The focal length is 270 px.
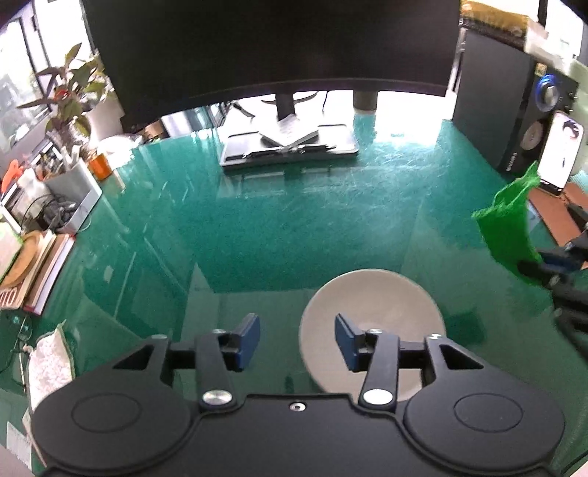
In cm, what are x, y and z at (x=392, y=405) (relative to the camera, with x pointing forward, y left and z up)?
(5.8, -2.3, -3.8)

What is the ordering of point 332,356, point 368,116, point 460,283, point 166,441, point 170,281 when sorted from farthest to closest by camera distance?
1. point 368,116
2. point 170,281
3. point 460,283
4. point 332,356
5. point 166,441

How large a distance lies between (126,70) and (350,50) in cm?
32.9

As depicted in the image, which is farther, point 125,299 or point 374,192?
point 374,192

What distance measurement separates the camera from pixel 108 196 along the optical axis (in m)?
0.417

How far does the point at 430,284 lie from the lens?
0.866 ft

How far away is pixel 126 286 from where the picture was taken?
0.951ft

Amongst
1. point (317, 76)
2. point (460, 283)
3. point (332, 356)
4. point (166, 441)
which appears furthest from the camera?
point (317, 76)

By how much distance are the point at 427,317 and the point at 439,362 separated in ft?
0.465

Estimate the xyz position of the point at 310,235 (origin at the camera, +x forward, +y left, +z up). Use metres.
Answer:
(0.315, -0.014, 0.021)

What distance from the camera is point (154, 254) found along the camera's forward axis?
1.039ft

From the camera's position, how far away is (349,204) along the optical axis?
0.341 meters

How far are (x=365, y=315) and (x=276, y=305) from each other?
0.294 feet

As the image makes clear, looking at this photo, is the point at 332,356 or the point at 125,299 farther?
the point at 125,299

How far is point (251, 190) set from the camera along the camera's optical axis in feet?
1.225

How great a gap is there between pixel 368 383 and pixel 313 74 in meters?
0.389

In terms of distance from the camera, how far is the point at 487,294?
0.814ft

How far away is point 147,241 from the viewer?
0.334 m

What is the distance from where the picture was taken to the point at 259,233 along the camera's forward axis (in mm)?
323

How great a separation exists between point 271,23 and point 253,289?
0.336 m

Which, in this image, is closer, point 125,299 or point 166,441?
point 166,441

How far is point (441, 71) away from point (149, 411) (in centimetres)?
47.4

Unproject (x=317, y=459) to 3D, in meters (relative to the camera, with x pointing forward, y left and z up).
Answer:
(0.042, -0.004, -0.040)
